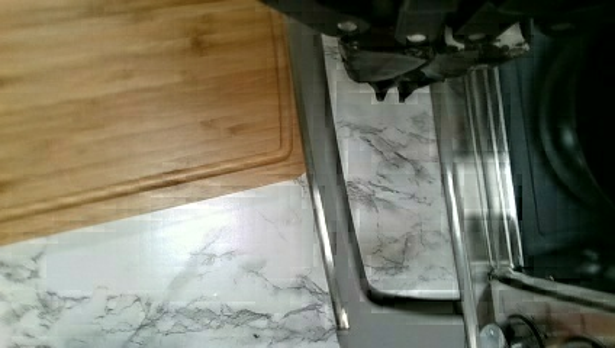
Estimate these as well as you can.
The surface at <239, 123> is 2 cm above the work surface.
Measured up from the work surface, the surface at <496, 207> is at 4 cm.
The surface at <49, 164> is 2 cm above the work surface.
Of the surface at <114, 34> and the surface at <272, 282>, the surface at <272, 282> is lower.
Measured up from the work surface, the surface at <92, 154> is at 2 cm.
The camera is 34 cm above the work surface.
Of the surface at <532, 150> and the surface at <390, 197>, the surface at <532, 150> is higher.
